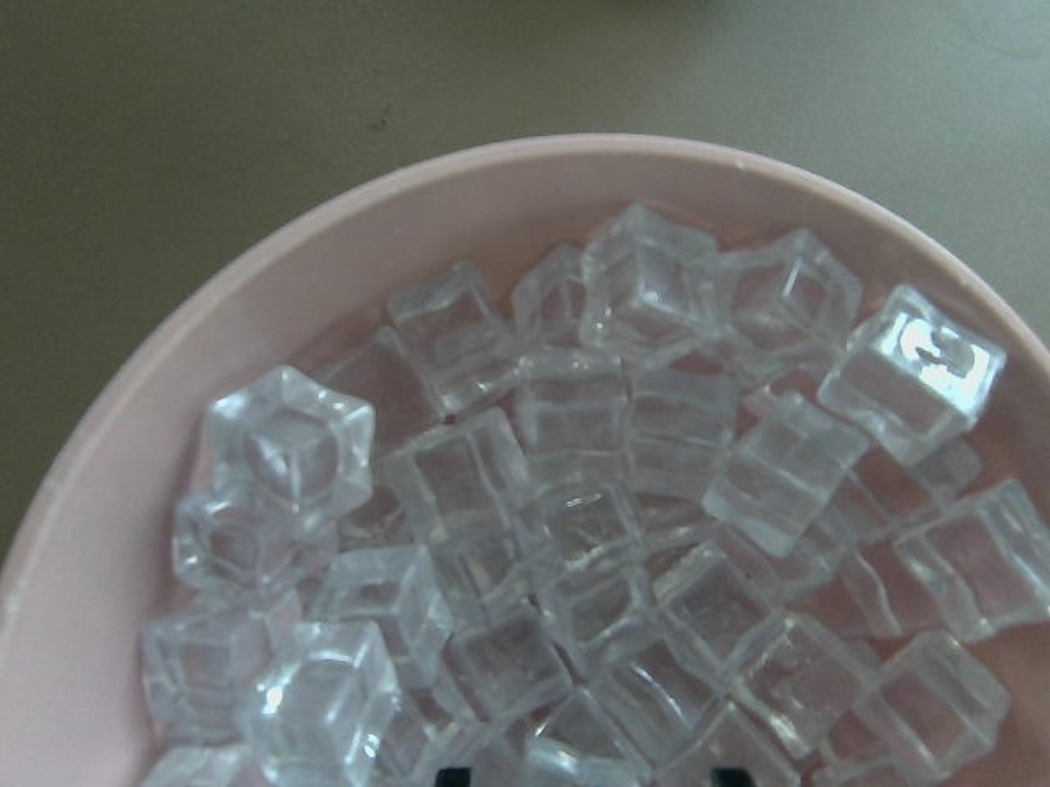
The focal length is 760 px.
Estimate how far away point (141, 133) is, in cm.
21.1
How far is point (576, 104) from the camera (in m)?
0.237
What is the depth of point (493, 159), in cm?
13.4
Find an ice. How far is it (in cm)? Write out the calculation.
Pixel: (913, 377)
Edge pixels: (850, 336), (975, 421)
Apparent size = √((975 - 850)² + (421 - 336)²) = 151 px
True size ≈ 2.8 cm
Depth = focal length · true size / apparent size = 760 · 2.8 / 151 = 14.1 cm
